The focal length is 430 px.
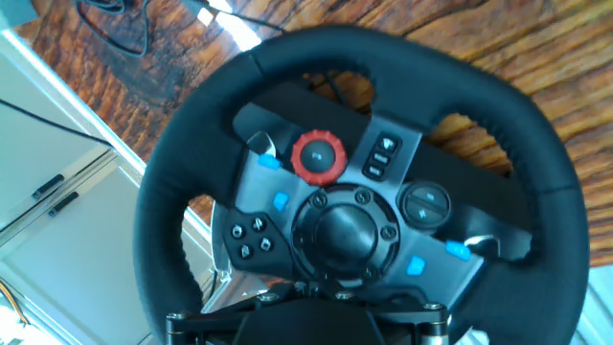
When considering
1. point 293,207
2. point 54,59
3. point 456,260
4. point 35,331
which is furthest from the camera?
point 35,331

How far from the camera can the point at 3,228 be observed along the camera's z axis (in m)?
1.645

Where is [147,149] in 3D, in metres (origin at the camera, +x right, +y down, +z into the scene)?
(-0.229, -0.042, 0.609)

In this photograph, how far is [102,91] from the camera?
57.0cm

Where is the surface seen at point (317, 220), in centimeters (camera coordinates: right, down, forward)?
(0.5, 2.8, 28.7)

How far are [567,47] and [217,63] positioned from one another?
318 millimetres

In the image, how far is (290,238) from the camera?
0.290 m

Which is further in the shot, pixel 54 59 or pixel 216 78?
pixel 54 59

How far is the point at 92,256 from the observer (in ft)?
5.938

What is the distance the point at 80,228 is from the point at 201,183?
1783mm

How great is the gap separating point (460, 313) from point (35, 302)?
180.7cm

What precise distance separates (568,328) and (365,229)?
0.127 m

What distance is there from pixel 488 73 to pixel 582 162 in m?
0.152

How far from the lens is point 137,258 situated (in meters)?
0.285

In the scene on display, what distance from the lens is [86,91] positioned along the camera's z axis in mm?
585

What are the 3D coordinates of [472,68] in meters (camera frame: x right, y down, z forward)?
(0.099, -0.067, 0.266)

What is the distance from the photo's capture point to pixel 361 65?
0.907ft

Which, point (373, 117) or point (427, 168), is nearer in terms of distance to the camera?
point (373, 117)

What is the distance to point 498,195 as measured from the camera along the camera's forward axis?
0.349 metres

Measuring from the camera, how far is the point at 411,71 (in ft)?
0.881

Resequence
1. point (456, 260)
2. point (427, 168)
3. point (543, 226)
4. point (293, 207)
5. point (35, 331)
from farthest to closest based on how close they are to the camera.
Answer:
point (35, 331) → point (427, 168) → point (293, 207) → point (456, 260) → point (543, 226)

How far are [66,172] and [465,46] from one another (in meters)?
1.908

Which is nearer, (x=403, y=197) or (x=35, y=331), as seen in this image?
(x=403, y=197)
